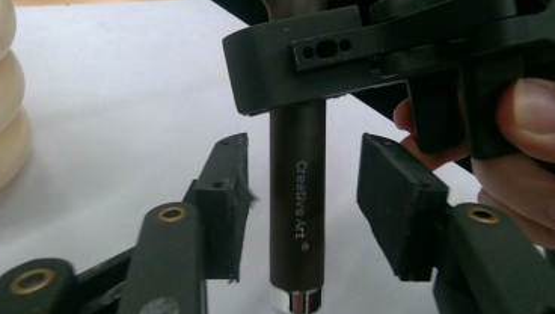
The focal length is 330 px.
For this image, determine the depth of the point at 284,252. About 10.8 centimetres.
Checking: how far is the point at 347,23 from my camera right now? It's about 8.1 centimetres away.
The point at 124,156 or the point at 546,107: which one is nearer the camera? The point at 546,107 sits closer.
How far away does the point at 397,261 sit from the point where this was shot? Around 8.2 centimetres.
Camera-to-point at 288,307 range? Maybe 11.1 centimetres.
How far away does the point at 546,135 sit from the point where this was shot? The depth is 9.7 centimetres.
